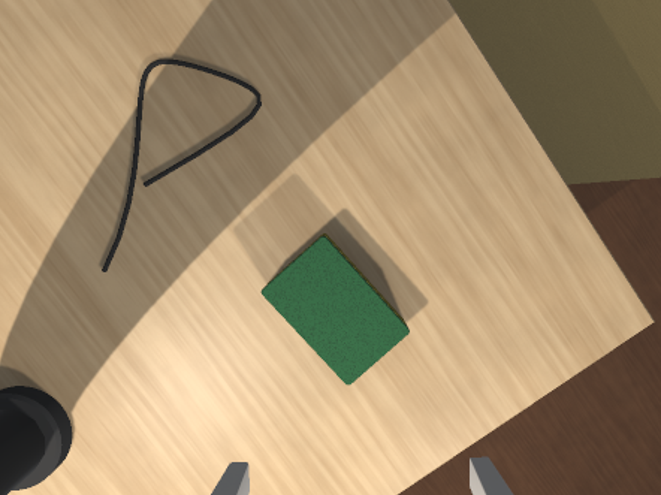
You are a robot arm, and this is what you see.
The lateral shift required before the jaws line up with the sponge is 1.7 cm left.
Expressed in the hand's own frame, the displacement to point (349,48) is 0.5 cm left, 22.1 cm up and 27.3 cm forward.
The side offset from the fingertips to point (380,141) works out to 2.2 cm right.
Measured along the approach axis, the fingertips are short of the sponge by 23.1 cm.
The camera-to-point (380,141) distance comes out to 42.0 cm.
